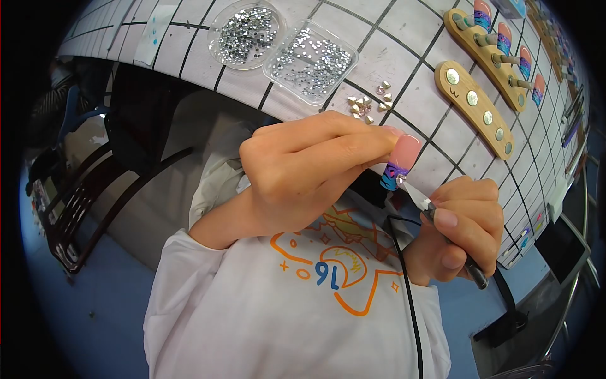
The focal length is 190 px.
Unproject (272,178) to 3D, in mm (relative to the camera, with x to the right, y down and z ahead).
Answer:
(-19, -7, 80)

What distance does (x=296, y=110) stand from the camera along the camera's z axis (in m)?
0.117

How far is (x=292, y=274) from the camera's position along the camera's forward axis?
18.3 centimetres

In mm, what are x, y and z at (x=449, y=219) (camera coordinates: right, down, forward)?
(60, 11, 72)

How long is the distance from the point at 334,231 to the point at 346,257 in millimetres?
49

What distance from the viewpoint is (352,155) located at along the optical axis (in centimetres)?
8.3

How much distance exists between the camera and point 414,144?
0.274 ft

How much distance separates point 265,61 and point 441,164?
15.0 cm

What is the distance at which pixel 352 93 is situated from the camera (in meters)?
0.112

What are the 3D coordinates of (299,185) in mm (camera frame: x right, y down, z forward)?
(-8, -4, 82)

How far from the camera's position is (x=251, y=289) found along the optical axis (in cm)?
16.0

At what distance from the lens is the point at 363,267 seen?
223 millimetres

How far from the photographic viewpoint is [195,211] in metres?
0.297

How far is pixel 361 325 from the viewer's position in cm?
15.5
